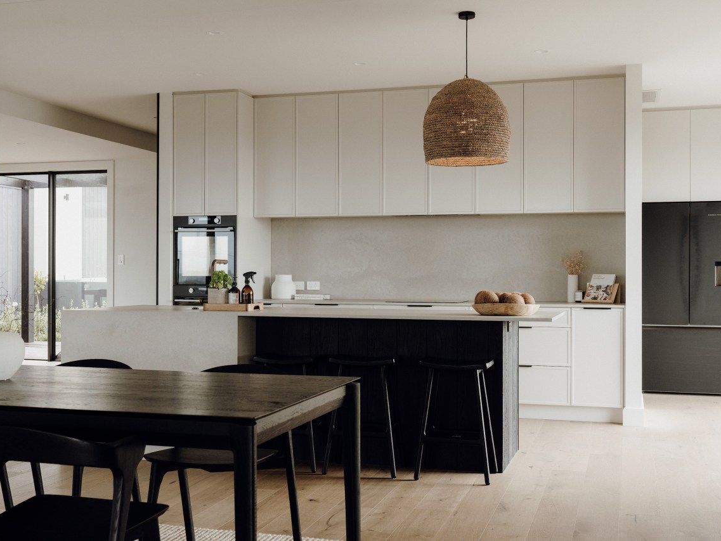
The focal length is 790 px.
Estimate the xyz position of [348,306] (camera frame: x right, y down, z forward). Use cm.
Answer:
(-10, 29, 643)

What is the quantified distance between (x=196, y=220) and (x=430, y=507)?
371 centimetres

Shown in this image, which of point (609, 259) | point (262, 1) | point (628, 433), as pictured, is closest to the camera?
point (262, 1)

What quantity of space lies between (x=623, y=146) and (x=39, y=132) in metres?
5.15

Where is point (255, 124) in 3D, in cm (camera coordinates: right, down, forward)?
(-90, -126, 681)

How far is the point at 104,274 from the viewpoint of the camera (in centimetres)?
901

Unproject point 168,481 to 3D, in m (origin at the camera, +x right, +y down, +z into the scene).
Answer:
(-0.99, 1.09, 4.06)

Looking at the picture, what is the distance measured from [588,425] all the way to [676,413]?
0.89m

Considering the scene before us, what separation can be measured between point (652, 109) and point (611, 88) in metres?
1.43

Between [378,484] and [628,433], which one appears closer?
[378,484]

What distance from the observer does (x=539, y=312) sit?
5.35 m

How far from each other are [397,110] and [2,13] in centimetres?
315

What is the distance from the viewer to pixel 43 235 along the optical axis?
9151 millimetres

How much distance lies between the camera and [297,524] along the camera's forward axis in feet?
9.58

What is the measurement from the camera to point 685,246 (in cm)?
705

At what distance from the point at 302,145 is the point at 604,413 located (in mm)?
3242

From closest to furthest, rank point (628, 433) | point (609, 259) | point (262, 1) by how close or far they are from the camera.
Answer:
point (262, 1), point (628, 433), point (609, 259)

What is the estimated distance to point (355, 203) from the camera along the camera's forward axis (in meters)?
6.62

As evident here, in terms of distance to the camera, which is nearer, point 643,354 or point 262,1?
point 262,1

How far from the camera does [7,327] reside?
8.93 metres

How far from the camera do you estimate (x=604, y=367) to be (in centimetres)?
587

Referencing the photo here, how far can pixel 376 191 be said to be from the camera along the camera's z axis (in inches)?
258

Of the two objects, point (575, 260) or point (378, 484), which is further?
point (575, 260)
